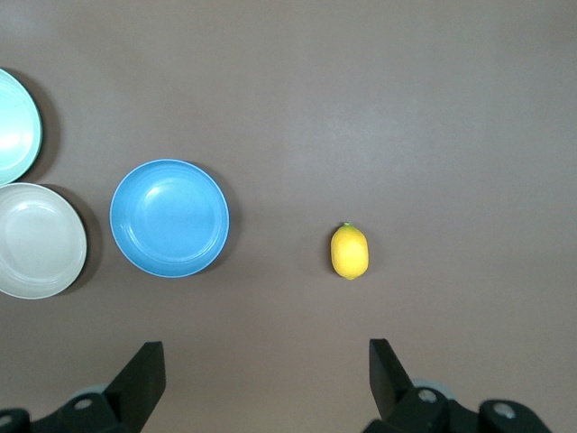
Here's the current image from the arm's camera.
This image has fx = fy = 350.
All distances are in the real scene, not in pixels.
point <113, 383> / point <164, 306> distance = 0.538 meters
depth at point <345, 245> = 0.543 meters
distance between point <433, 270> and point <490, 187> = 0.170 meters
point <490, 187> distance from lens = 0.586 meters
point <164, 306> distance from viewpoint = 0.617 meters
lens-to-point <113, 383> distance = 0.116 meters
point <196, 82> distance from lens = 0.571 meters
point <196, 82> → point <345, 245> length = 0.360 meters
